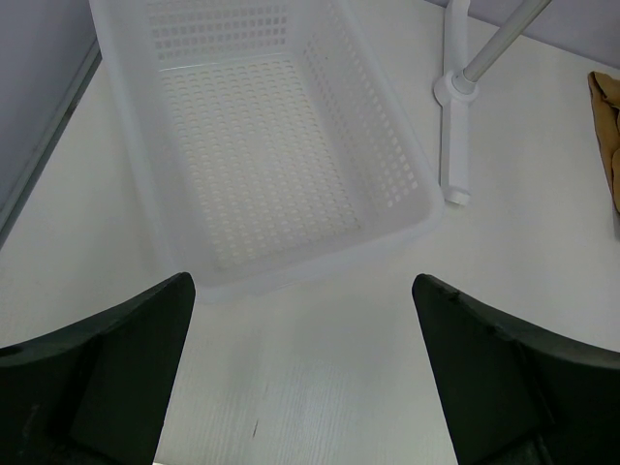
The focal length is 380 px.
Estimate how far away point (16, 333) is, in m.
0.341
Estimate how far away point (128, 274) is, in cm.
37.8
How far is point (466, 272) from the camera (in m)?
0.459
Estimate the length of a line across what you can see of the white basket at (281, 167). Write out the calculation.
Physical size: about 26.2 cm
Edge pixels: (131, 160), (387, 82)
Apparent size = sqrt((387 - 131)^2 + (160 - 82)^2) = 268 px
